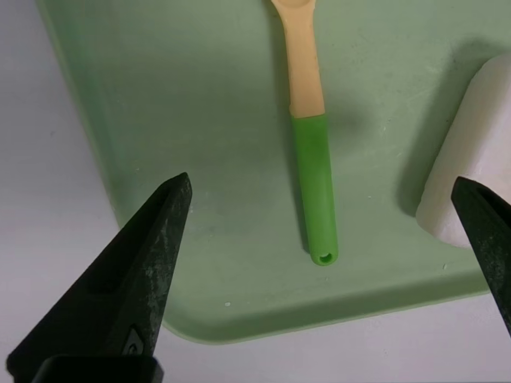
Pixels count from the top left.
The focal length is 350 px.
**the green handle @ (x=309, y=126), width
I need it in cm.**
1.4 centimeters

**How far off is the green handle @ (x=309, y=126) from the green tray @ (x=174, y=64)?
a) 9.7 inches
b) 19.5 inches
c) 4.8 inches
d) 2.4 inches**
d)

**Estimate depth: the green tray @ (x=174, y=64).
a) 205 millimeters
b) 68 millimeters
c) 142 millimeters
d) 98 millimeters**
c)

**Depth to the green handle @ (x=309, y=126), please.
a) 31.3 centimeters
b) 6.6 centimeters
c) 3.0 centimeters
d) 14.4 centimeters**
d)

